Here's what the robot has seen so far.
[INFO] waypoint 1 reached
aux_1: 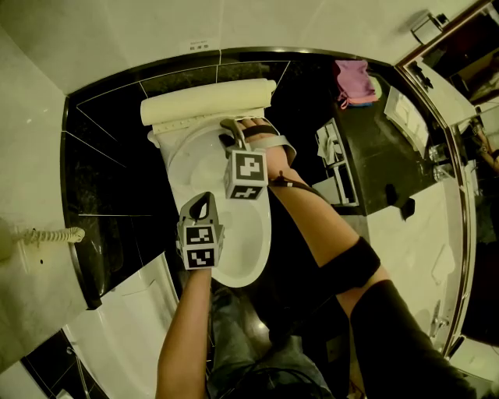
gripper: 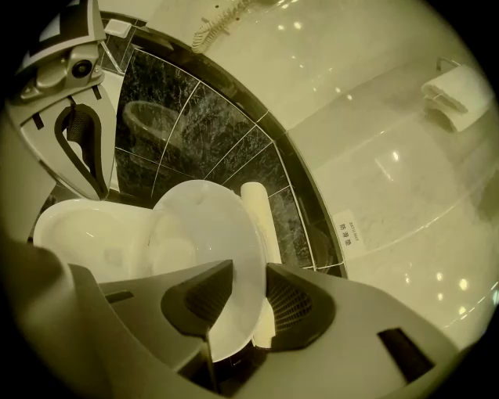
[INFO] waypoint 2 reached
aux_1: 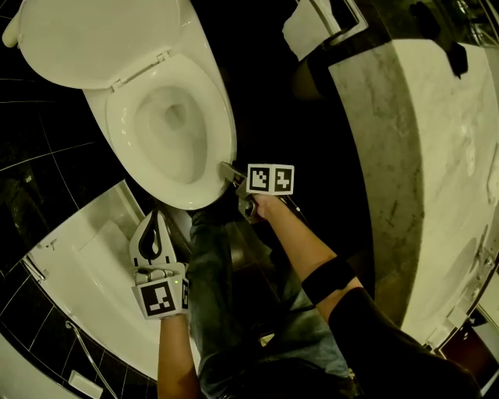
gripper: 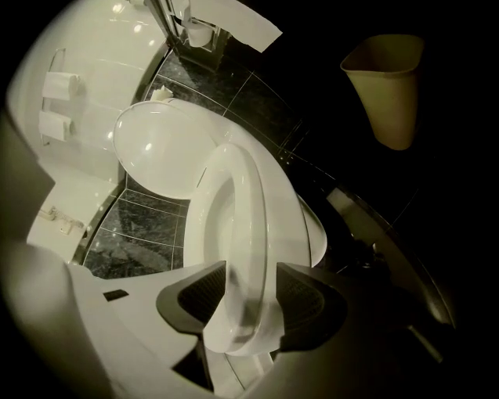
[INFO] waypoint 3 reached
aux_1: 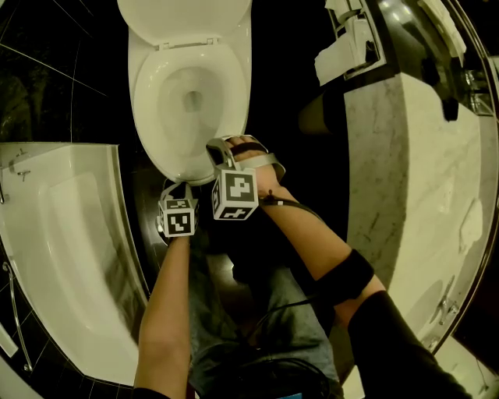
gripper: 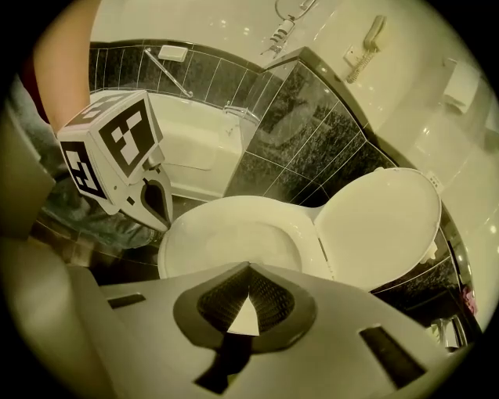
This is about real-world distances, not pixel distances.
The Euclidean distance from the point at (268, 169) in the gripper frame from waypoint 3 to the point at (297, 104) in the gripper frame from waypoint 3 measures 32.2 centimetres.
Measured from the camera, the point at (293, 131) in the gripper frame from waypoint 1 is 39.4 centimetres away.
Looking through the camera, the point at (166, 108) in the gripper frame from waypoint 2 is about 28.2 centimetres away.
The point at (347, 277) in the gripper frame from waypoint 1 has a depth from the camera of 17.0 centimetres.
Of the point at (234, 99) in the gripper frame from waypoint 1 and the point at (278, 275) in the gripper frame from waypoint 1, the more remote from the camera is the point at (234, 99) in the gripper frame from waypoint 1.
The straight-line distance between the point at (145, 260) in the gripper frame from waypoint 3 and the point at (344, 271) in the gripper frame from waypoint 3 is 80.0 centimetres.
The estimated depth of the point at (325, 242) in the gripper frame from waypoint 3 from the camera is 36.2 centimetres.
